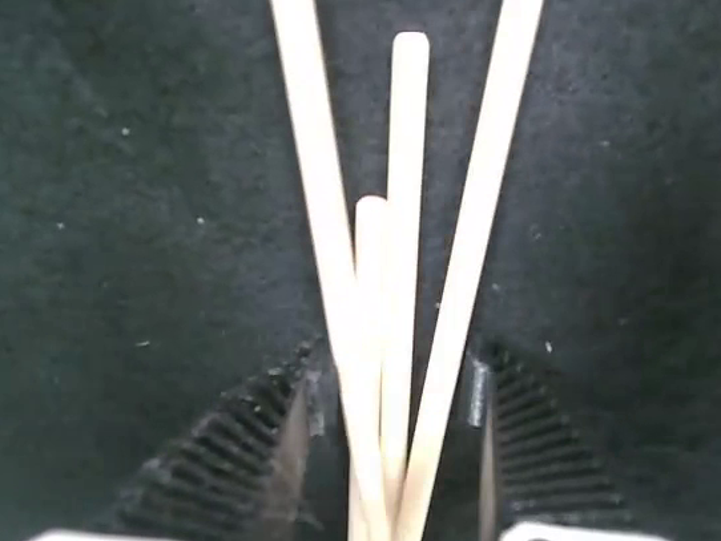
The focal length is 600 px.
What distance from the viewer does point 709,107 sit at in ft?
0.346

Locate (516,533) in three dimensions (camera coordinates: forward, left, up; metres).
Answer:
(0.079, -0.020, -0.035)

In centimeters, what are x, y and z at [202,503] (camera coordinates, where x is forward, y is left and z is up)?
(8.7, 2.3, -3.3)

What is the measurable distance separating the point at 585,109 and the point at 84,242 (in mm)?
94

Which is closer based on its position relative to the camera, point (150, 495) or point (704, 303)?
point (150, 495)

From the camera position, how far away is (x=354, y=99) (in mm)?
106

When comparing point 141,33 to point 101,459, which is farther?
point 101,459

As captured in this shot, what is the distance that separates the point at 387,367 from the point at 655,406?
57 millimetres

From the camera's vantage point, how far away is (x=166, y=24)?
0.336 feet

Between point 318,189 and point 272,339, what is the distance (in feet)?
0.110

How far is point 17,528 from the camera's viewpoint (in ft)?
0.445

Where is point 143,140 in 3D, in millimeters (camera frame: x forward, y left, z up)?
(108, 38, 23)

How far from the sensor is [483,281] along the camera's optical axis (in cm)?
11.6

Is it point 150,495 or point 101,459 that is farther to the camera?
point 101,459

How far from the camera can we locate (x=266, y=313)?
0.390ft

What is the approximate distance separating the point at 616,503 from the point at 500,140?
0.060m

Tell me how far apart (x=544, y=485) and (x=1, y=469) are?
0.113 m

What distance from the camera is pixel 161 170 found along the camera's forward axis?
11.0 cm

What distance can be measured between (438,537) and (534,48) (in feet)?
0.342

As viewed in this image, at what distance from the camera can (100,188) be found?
4.38 inches

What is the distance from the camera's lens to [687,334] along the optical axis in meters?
0.119
